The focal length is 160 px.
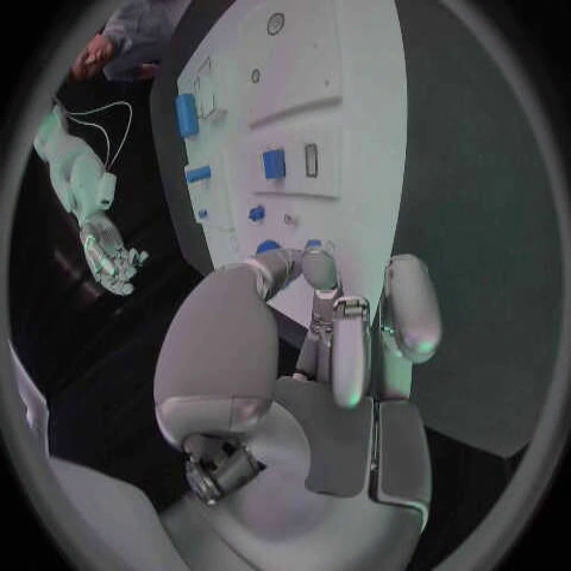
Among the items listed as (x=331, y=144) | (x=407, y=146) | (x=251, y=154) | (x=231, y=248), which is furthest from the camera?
(x=231, y=248)

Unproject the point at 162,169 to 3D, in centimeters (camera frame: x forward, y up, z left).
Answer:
(37.5, 30.1, 40.6)

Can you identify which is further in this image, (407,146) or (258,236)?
(258,236)

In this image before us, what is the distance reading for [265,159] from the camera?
132mm

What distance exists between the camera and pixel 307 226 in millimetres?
166

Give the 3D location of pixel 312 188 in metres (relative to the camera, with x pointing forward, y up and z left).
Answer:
(0.138, 0.072, -0.023)

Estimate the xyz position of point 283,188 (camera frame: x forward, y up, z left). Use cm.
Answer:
(15.5, 8.0, 0.4)

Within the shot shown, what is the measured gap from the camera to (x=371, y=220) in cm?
12.3

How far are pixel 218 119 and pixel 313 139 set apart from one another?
0.508ft

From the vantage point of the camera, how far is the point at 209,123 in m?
0.177

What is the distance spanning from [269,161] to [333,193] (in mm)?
63

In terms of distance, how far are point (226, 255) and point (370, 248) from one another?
0.254m

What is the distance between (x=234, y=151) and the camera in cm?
17.5

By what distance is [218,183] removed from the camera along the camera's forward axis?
21.8 cm

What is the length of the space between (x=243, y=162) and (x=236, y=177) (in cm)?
2.5

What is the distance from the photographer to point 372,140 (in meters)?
0.094

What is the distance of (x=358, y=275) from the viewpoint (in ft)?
0.500

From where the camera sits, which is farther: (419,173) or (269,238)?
(269,238)

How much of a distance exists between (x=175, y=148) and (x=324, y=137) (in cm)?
38.0

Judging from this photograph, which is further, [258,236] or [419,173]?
[258,236]

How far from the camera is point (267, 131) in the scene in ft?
0.455

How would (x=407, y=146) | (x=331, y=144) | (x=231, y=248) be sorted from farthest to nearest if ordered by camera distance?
(x=231, y=248) → (x=331, y=144) → (x=407, y=146)

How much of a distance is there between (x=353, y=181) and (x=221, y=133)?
0.608 ft
